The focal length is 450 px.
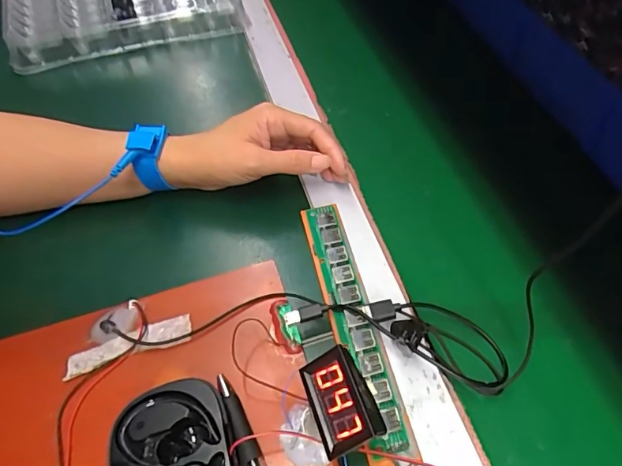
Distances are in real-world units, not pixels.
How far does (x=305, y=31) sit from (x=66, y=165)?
1.579ft

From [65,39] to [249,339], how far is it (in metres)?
0.405

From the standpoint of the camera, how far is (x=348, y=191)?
0.397m

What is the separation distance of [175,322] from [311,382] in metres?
0.119

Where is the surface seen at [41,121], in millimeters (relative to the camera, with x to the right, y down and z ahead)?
(-210, -90, 387)

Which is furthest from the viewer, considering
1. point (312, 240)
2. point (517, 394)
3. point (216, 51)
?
point (216, 51)

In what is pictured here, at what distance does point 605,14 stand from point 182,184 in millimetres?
529

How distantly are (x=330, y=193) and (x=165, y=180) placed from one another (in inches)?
5.31

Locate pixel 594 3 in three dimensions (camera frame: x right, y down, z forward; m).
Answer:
(0.358, -0.290, 0.511)

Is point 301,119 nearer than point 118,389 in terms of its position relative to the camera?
No

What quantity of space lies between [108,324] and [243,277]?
8.9 centimetres

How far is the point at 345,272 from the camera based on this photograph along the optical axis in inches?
12.78

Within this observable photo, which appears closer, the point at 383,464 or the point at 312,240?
the point at 383,464

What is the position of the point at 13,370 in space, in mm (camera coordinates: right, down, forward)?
(-181, 85, 313)

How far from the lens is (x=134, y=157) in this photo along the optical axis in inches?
14.23

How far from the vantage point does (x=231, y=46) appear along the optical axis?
21.79 inches

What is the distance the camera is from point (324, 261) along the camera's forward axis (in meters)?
0.339

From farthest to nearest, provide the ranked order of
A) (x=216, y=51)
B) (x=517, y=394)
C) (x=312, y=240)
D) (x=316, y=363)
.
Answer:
(x=216, y=51) → (x=312, y=240) → (x=517, y=394) → (x=316, y=363)

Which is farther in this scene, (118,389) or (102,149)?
(102,149)

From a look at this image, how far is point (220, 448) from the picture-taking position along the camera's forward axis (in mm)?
244

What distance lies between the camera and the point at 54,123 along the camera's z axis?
38.9 centimetres

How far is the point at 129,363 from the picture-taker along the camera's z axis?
12.09 inches

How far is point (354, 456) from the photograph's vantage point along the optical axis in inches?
10.56
